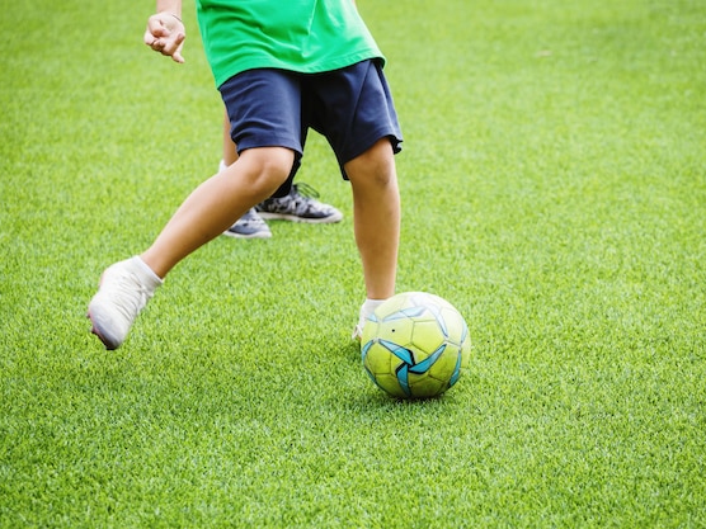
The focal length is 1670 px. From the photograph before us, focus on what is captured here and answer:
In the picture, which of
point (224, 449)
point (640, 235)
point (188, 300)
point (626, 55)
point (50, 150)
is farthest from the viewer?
point (626, 55)

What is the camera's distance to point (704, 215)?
809 centimetres

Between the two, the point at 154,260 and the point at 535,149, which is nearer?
the point at 154,260

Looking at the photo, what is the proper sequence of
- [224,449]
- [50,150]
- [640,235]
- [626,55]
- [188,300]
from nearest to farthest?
[224,449] → [188,300] → [640,235] → [50,150] → [626,55]

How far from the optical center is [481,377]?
535 centimetres

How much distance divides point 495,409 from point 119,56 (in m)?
9.02

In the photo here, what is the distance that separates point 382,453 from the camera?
4.52 metres

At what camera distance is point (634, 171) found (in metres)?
9.25

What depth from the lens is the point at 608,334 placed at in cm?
597

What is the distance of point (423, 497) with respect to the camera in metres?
4.18

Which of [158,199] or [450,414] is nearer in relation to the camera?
[450,414]

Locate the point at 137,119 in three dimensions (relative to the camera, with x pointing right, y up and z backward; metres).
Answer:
(-1.39, 0.93, -10.77)

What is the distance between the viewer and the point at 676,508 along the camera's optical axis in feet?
13.5

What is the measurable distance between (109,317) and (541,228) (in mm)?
3499

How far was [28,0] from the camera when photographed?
1640cm

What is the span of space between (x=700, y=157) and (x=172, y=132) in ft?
10.6

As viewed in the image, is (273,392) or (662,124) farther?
(662,124)

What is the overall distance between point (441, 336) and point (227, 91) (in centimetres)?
97

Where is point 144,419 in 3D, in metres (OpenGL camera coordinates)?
(-0.60, -0.45, -4.83)

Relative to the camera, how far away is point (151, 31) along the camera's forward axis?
484 centimetres

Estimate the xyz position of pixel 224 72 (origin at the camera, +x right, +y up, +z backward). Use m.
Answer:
(-0.39, 0.58, -5.01)

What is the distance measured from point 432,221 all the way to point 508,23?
8429 mm

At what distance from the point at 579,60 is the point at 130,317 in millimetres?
9306
